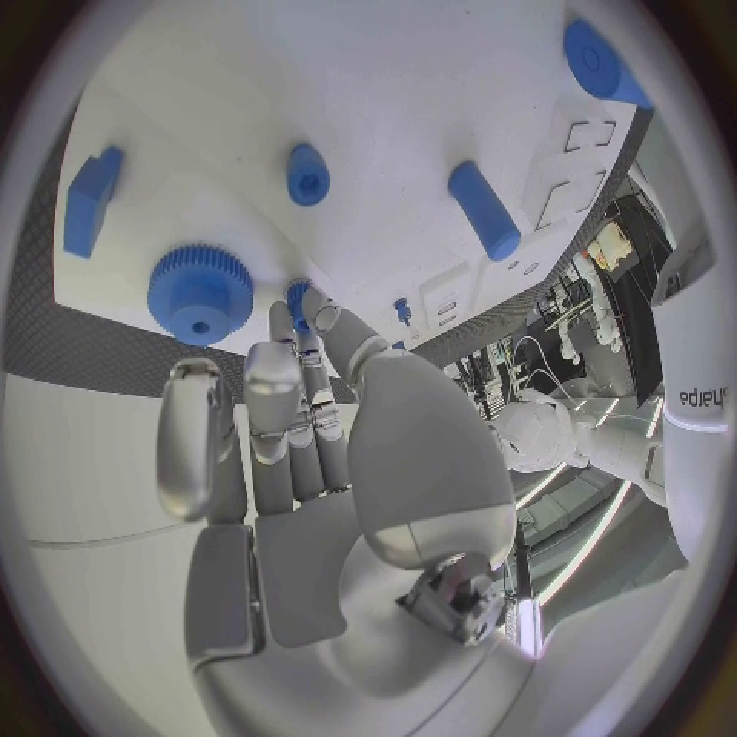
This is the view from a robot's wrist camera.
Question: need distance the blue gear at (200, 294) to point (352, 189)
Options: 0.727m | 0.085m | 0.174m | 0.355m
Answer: 0.085m

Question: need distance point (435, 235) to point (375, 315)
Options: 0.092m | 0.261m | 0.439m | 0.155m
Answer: 0.092m

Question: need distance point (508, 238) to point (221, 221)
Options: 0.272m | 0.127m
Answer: 0.127m

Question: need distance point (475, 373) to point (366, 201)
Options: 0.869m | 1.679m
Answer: 0.869m

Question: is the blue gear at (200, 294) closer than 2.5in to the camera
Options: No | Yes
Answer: No

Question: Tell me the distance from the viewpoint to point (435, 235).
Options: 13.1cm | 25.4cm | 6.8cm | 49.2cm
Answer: 13.1cm

